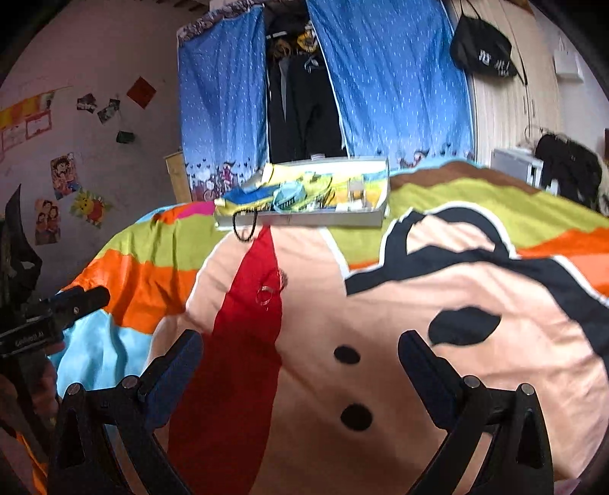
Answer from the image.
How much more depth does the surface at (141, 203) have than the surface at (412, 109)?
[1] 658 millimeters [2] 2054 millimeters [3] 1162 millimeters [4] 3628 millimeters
3

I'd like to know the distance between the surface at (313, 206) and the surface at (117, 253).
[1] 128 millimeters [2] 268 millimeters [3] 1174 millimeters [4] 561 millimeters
4

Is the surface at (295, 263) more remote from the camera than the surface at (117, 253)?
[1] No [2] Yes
1

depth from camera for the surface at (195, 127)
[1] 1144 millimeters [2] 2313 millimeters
1

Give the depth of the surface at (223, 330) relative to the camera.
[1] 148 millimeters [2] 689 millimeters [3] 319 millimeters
3

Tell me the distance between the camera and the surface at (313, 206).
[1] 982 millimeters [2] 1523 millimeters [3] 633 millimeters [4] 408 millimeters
4

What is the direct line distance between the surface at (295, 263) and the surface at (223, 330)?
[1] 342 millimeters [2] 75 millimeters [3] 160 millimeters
3

